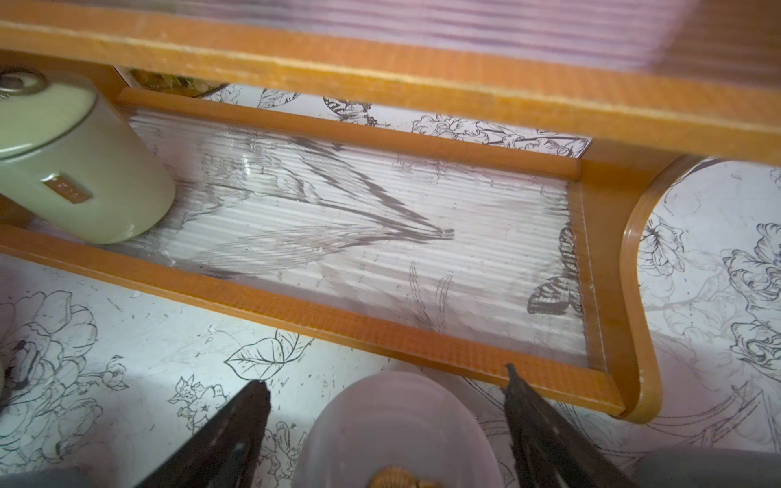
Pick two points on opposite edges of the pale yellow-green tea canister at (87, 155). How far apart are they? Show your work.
True size ≈ 10.5 cm
Opposite edges: (87, 79), (87, 240)
Size in pixels = 240 - 79 = 161 px
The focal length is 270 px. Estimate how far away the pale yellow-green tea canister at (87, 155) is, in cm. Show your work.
Distance = focal length * true size / size in pixels = 270 * 10.5 / 161 = 17.6 cm
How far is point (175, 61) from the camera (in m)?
0.085
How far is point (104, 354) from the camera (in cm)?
19.2
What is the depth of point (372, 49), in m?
0.081
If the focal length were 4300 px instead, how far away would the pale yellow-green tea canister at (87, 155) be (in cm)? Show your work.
Distance = focal length * true size / size in pixels = 4300 * 10.5 / 161 = 280.4 cm
